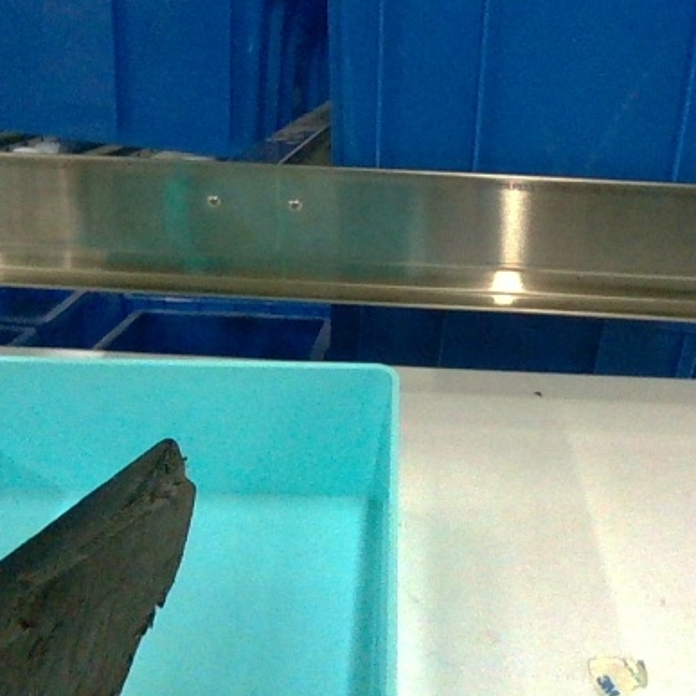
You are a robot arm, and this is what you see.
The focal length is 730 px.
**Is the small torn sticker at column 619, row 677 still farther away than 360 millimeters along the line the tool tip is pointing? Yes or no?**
No

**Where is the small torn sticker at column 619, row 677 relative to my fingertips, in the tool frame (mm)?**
87 millimeters to the right, 277 millimeters down and 146 millimeters forward

